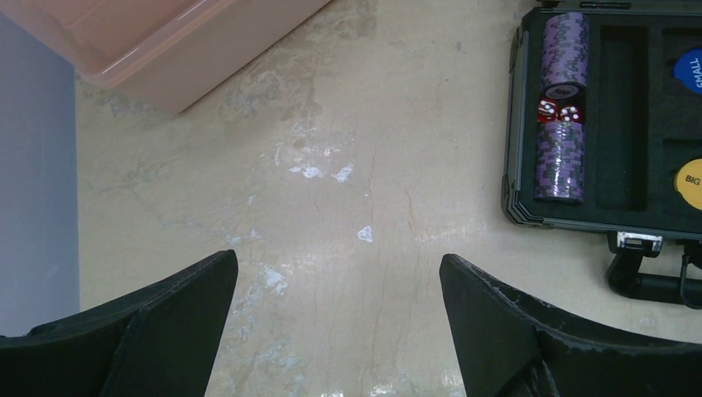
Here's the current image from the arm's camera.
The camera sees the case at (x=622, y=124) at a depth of 13 inches.
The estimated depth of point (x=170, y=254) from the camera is 16 inches.
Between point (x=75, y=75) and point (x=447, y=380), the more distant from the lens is point (x=75, y=75).
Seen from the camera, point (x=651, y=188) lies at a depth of 12 inches.
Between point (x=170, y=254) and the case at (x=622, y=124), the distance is 19 inches.
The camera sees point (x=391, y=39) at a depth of 16 inches.
